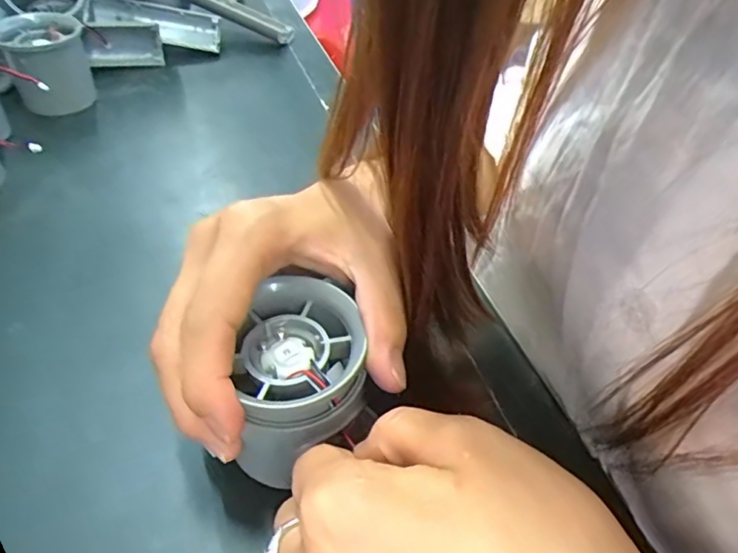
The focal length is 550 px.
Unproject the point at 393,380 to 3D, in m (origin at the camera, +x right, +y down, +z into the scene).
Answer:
(0.008, 0.035, 0.183)

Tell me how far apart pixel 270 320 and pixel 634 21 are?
0.15 m

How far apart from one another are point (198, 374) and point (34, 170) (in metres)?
0.26

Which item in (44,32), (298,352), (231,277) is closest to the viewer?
(231,277)

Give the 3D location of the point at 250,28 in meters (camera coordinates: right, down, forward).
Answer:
(-0.105, -0.221, 0.492)

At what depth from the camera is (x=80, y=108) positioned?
0.41 m

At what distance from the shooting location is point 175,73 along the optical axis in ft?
1.47

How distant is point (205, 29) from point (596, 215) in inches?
16.80

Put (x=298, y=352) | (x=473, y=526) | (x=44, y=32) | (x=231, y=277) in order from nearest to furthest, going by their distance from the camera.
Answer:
(x=473, y=526) → (x=231, y=277) → (x=298, y=352) → (x=44, y=32)

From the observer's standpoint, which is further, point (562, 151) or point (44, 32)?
point (44, 32)

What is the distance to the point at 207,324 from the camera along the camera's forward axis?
0.17m

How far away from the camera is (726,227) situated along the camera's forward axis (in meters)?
0.13

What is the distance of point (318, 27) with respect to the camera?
51.76 inches

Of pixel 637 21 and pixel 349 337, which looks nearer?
pixel 637 21

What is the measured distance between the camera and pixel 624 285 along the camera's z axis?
0.527 feet

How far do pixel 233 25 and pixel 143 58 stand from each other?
0.280ft

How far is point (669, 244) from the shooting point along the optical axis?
0.470ft

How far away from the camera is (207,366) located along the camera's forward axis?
16.4cm

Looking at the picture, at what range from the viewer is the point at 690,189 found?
138mm

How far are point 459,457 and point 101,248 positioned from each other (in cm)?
27.2

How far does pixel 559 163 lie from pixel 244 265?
0.11m

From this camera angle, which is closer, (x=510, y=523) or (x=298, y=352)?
(x=510, y=523)

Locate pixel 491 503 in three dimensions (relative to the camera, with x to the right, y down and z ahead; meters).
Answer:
(0.028, 0.053, 0.127)
